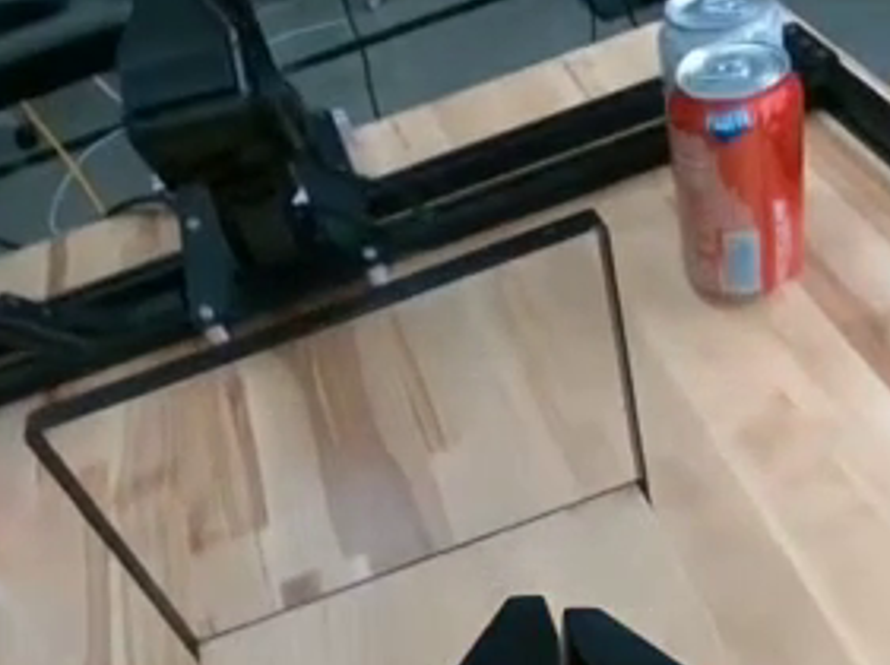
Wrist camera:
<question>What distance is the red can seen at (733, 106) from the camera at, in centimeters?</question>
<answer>Somewhere near 48 centimeters.</answer>
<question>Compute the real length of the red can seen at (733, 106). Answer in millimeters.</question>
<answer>It comes to about 129 millimeters.</answer>
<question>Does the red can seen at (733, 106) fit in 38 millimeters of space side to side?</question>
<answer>no</answer>
